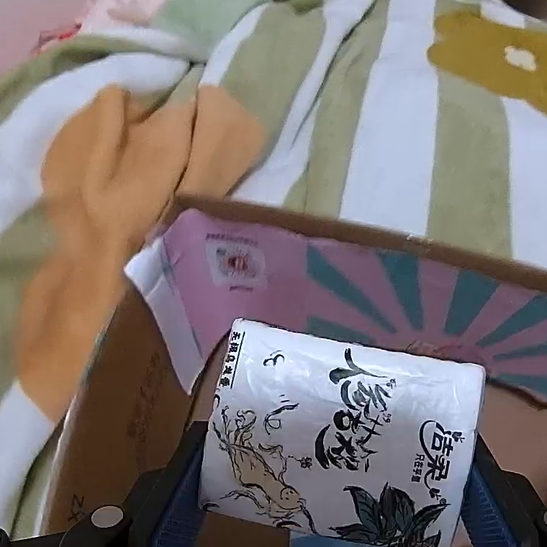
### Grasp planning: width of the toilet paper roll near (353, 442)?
I'd estimate 2.4 inches.

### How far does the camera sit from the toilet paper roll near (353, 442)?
Around 3.7 inches.

